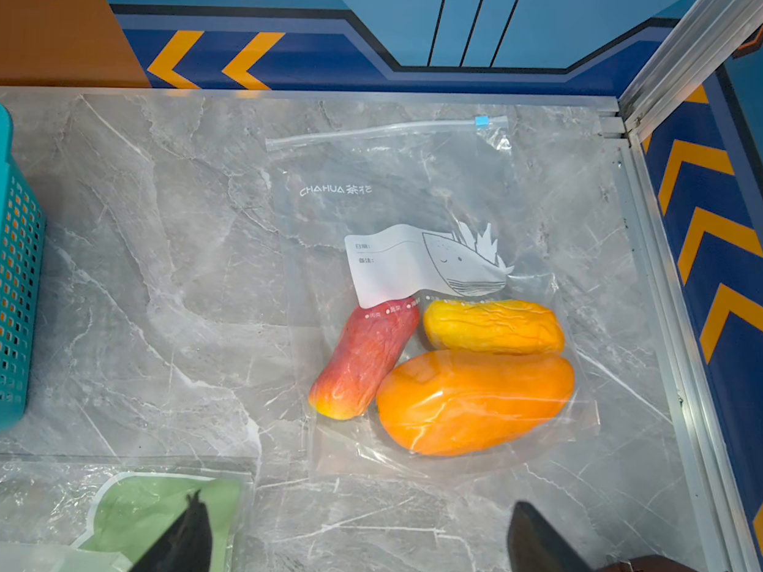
- What's the left-right separation from the fingertips to the edge rail at pixel (665, 312)? [centimeters] Leave out the unit. Count right as positive.
= 31
- gripper to the zip-top bag at pixel (420, 185): go left or go right?
= right
- Report the distance the zip-top bag at pixel (420, 185) lies ahead of the fingertips along the gripper's heading. [centimeters] Leave out the unit.
= 38
- Along the gripper's pointing direction, would the edge rail at pixel (665, 312) lie beyond a 10 centimetres advance?
= Yes.
